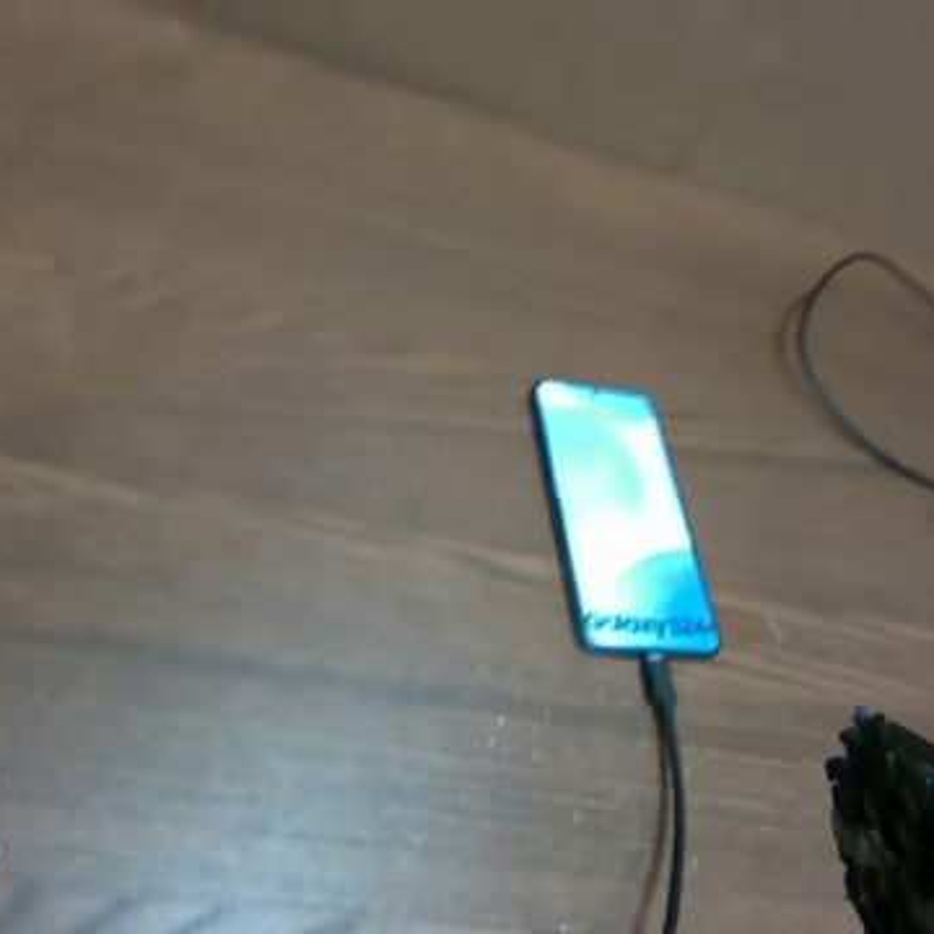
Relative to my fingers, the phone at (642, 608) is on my right.
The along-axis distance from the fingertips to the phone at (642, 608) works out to 264 mm.
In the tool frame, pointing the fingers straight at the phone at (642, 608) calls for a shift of 122 mm right and 167 mm down.
